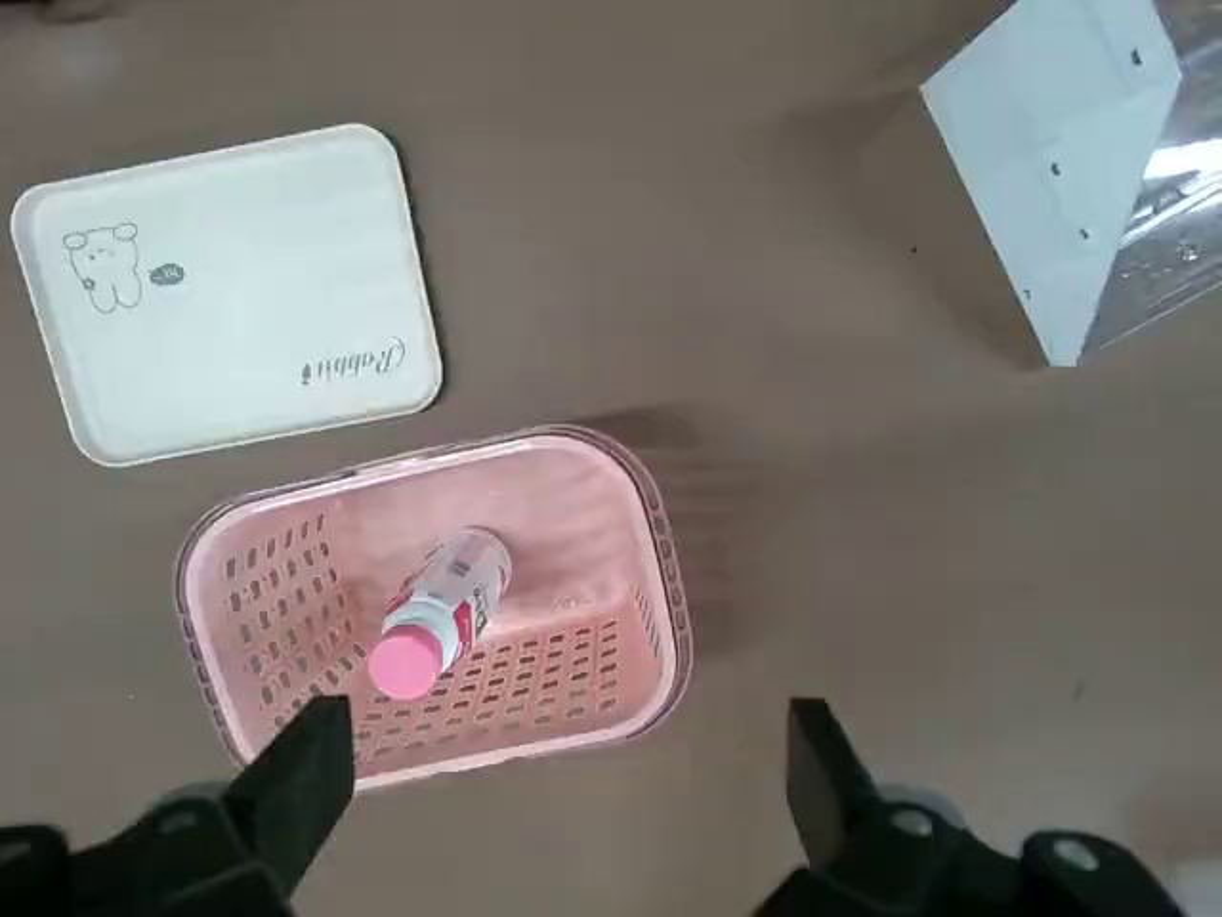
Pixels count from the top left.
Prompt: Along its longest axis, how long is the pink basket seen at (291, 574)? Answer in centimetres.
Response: 29.7

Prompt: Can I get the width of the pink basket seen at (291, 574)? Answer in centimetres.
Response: 19.9

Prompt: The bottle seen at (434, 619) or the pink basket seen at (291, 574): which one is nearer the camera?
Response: bottle

